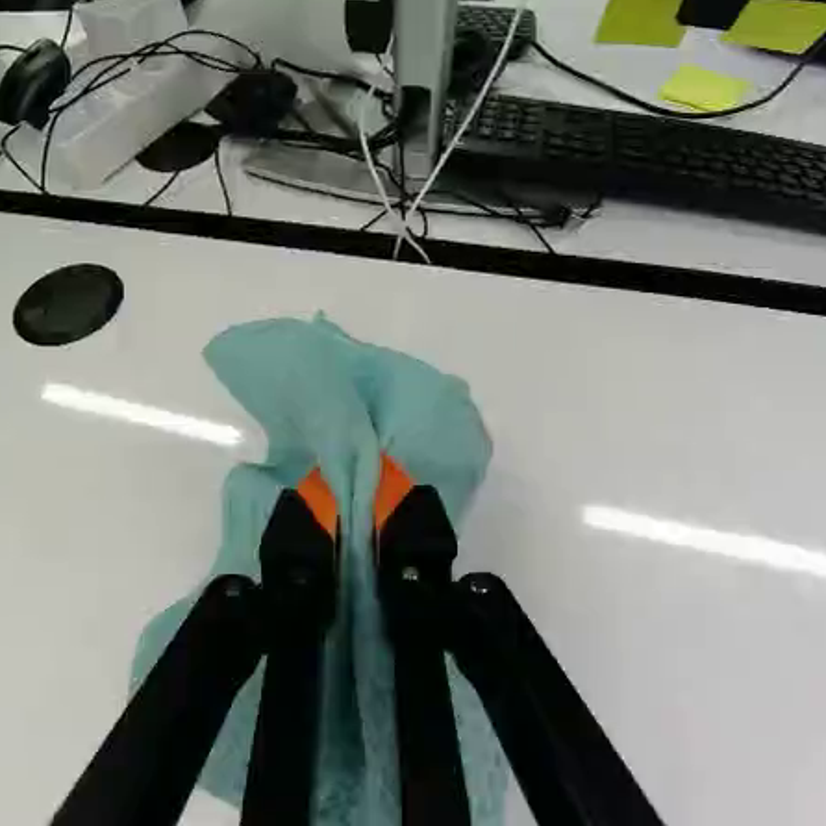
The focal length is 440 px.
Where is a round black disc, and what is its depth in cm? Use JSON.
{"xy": [69, 302], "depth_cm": 36.9}
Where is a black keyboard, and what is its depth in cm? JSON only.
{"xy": [715, 169], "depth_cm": 37.0}
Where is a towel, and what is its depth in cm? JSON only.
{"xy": [332, 399], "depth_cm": 16.2}
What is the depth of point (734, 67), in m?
0.505
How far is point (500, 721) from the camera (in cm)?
10.6
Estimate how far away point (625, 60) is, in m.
0.519
